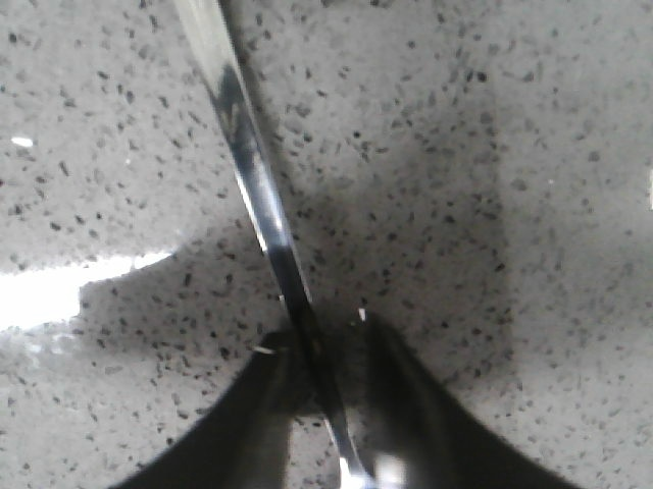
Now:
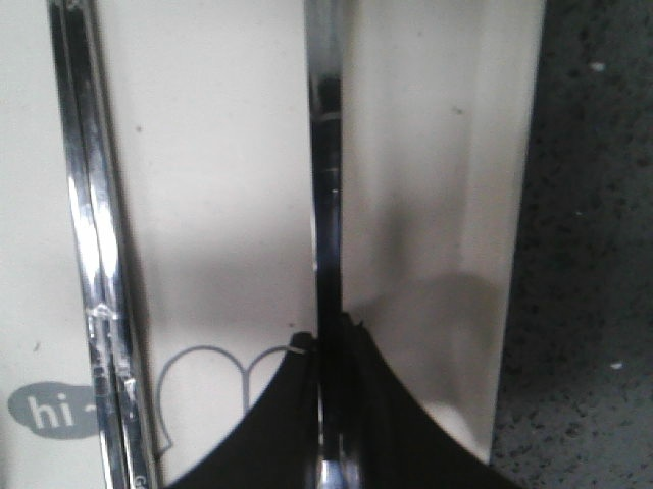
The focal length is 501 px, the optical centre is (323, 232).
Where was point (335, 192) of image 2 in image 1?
moved
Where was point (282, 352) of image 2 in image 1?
on the gripper
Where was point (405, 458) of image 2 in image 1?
on the gripper
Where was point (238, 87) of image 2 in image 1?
out of view
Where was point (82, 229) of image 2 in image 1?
out of view
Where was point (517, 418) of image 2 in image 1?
out of view
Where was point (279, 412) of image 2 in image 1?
on the gripper
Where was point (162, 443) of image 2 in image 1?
out of view
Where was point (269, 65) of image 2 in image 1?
out of view
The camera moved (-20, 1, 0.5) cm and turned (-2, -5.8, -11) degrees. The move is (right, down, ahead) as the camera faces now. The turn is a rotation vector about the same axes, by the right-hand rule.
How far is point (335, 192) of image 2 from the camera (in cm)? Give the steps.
In image 1: it moved, so can't triangulate
Depth by eye ≈ 11.5 cm
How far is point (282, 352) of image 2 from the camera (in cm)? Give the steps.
In image 1: it moves with the camera, so can't triangulate
Depth by eye ≈ 13.3 cm
